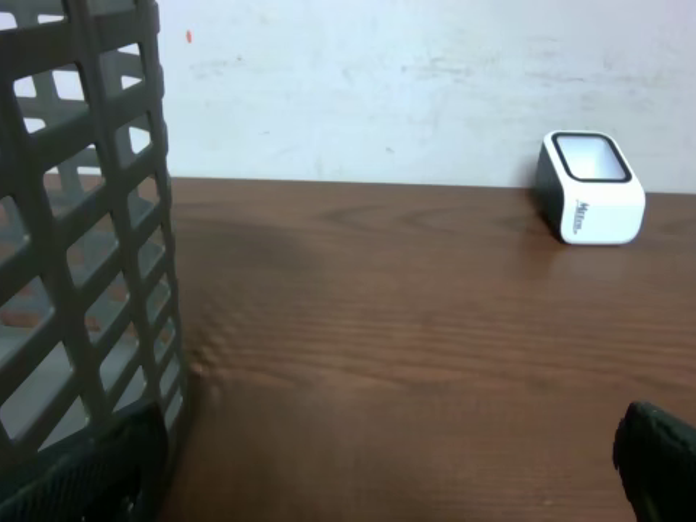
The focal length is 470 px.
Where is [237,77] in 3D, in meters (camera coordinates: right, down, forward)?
(-0.123, -0.206, 0.539)

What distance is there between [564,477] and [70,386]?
24.5 cm

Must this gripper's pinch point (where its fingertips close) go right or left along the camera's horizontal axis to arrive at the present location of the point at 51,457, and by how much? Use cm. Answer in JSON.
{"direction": "left", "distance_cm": 5.2}

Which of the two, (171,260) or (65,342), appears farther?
(171,260)

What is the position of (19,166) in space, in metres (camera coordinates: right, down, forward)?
(-0.080, -0.023, 0.121)

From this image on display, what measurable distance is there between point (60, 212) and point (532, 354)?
0.993ft

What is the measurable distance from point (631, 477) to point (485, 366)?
9.83 inches

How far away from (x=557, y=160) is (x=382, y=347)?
0.933 feet

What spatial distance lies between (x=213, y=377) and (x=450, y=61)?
0.409 m

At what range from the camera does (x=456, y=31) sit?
19.64 inches

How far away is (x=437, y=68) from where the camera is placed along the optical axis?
0.518 meters

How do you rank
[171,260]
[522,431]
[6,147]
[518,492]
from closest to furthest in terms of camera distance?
1. [6,147]
2. [171,260]
3. [518,492]
4. [522,431]

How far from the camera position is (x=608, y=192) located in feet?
1.435

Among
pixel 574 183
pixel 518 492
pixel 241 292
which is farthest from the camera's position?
pixel 574 183

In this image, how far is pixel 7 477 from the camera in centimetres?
7.0

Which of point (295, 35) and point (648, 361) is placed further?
point (295, 35)

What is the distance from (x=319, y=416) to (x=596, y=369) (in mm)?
198

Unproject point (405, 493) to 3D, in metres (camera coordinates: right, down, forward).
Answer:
(0.031, 0.125, 0.249)

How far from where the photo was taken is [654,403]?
295 mm

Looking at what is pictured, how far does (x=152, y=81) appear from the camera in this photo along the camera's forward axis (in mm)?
181

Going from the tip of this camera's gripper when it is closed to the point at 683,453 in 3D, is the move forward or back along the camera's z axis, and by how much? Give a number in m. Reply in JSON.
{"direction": "back", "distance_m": 0.027}

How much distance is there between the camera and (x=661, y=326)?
1.174ft

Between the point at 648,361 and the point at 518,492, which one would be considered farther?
the point at 648,361

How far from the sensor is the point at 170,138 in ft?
1.905

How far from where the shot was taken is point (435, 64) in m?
0.517

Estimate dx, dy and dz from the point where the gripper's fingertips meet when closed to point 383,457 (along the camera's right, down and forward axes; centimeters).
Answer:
(1.3, 7.9, 17.3)

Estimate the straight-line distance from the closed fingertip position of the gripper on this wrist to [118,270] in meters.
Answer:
0.117
